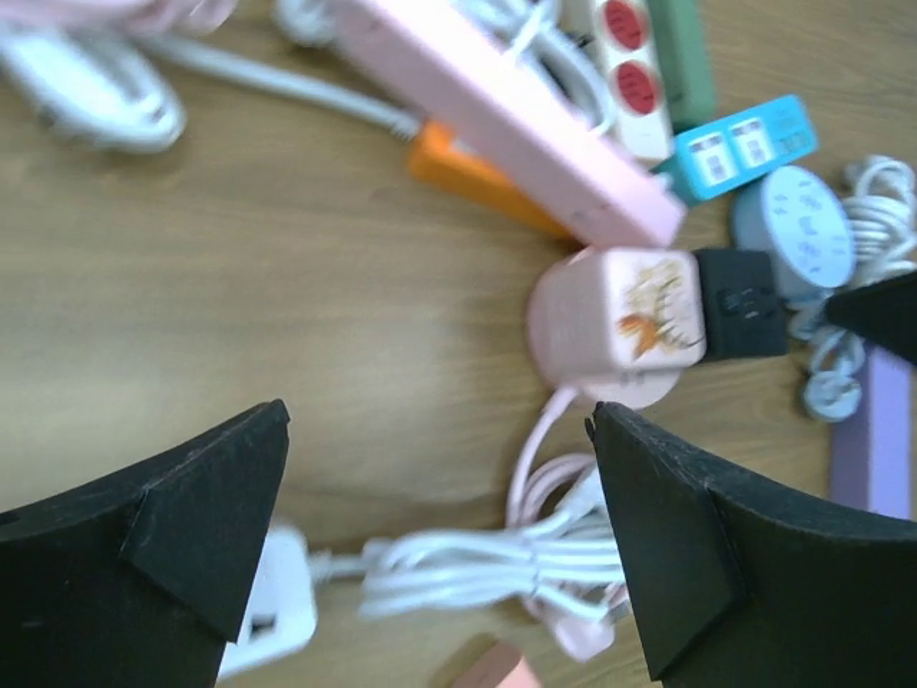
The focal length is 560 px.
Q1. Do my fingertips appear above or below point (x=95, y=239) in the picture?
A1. below

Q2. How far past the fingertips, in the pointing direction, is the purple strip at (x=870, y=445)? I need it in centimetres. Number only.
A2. 12.5

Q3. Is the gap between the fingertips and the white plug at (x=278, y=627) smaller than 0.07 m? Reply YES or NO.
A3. NO

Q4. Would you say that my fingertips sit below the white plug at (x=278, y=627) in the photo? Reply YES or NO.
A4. NO

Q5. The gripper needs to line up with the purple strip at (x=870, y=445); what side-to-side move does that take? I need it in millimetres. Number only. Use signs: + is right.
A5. +313

